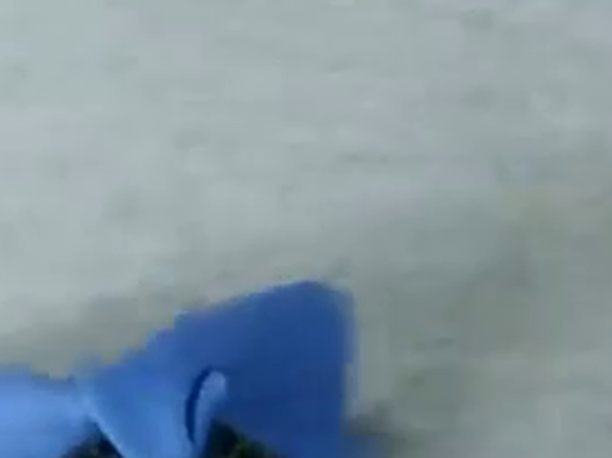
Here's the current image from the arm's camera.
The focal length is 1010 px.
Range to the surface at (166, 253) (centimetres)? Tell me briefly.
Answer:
The range from the camera to the surface at (166, 253) is 28.0 cm.
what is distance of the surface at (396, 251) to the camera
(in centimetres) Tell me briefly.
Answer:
The camera is separated from the surface at (396, 251) by 27.1 cm.
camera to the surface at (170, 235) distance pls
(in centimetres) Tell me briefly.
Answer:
The surface at (170, 235) is at a depth of 28.1 cm.
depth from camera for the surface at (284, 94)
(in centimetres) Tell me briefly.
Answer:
The surface at (284, 94) sits 28.7 cm from the camera.
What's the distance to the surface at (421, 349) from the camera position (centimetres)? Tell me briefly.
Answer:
The z-distance from the camera to the surface at (421, 349) is 26.4 cm.
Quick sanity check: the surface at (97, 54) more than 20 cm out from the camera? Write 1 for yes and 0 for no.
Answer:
1
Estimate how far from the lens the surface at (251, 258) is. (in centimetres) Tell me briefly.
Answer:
The camera is separated from the surface at (251, 258) by 27.6 cm.
